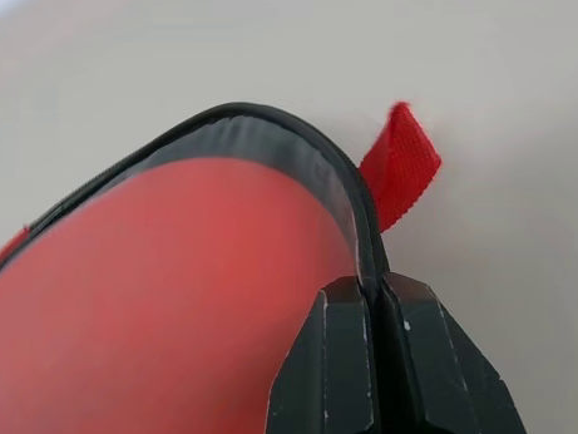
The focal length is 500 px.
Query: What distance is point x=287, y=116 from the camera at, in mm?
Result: 150 millimetres, roughly.
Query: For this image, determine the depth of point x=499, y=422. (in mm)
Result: I'd say 59 millimetres.
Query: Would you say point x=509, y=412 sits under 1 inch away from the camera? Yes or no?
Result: No
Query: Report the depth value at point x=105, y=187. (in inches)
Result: 7.9 inches, roughly.
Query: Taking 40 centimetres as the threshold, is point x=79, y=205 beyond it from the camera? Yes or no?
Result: No
